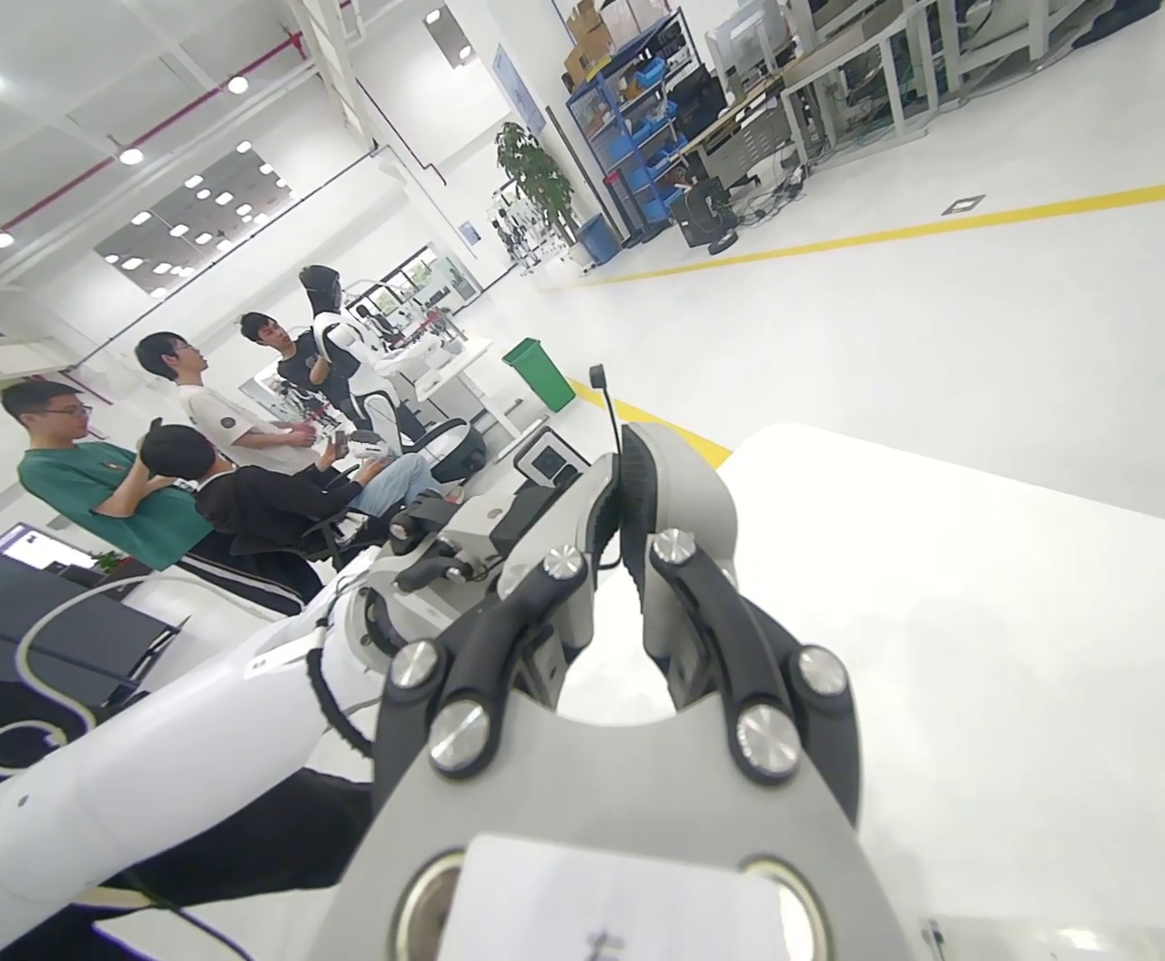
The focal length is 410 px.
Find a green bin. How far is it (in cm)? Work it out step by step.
Location: (528, 359)
Endpoints: (517, 346), (569, 401)
Apparent span = √((569 - 517)² + (401 - 346)²) = 76 px
True span ≈ 49.1 cm
Distance = focal length · true span / apparent span = 410 · 49.1 / 76 = 264.9 cm
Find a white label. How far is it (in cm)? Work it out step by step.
Location: (528, 899)
Endpoints: (455, 897), (779, 897)
Apparent span = 779 - 455 = 324 px
True span ≈ 3.5 cm
Distance = focal length · true span / apparent span = 410 · 3.5 / 324 = 4.4 cm
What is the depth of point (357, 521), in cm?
210.3
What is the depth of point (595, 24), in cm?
386.3
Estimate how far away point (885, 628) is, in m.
0.30
